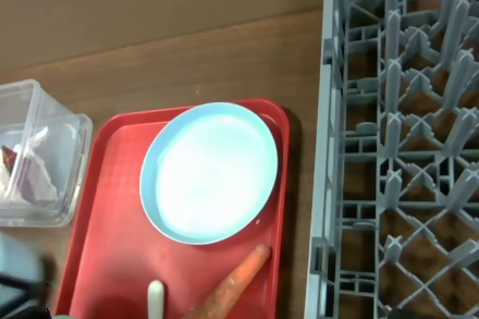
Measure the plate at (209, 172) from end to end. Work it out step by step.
Actual size ≈ 18.1 cm
Edges: (175, 239), (241, 107)
Size in pixels = sqrt((241 - 175)^2 + (239 - 107)^2) = 148 px
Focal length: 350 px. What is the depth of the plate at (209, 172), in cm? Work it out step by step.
Depth = focal length * actual size / size in pixels = 350 * 18.1 / 148 = 42.8 cm
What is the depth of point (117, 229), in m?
0.482
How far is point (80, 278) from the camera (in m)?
0.485
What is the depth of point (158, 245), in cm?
44.8
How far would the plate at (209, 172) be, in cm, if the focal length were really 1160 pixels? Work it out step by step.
Depth = focal length * actual size / size in pixels = 1160 * 18.1 / 148 = 141.9 cm
